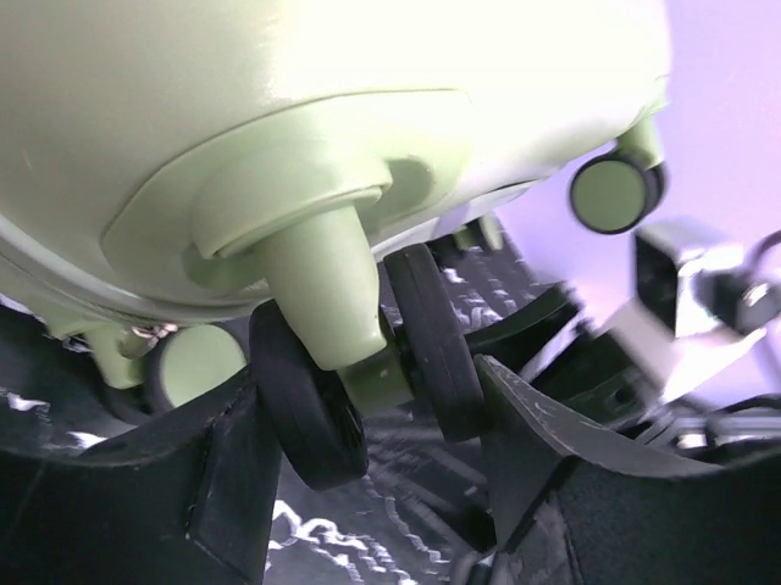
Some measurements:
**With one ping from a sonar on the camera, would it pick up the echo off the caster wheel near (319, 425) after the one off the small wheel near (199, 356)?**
no

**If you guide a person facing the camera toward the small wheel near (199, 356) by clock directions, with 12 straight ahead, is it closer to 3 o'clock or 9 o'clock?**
3 o'clock

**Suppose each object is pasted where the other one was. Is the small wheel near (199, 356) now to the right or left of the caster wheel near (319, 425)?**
right

